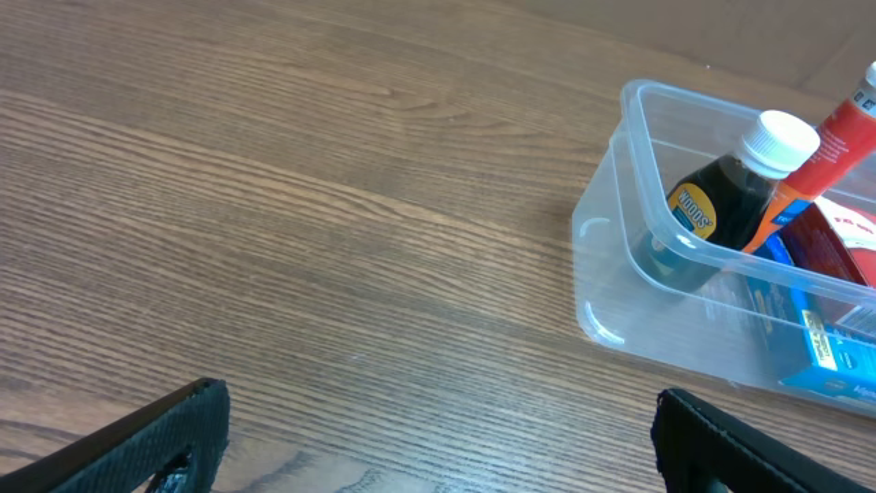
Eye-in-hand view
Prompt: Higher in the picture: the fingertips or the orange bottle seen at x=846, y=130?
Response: the orange bottle seen at x=846, y=130

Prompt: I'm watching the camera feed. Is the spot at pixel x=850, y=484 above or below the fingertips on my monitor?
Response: below

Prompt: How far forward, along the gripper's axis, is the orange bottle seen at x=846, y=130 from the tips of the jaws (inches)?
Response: about 6.3 inches

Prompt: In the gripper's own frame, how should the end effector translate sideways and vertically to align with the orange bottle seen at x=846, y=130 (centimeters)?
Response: right: 21.0 centimeters; up: 2.6 centimeters

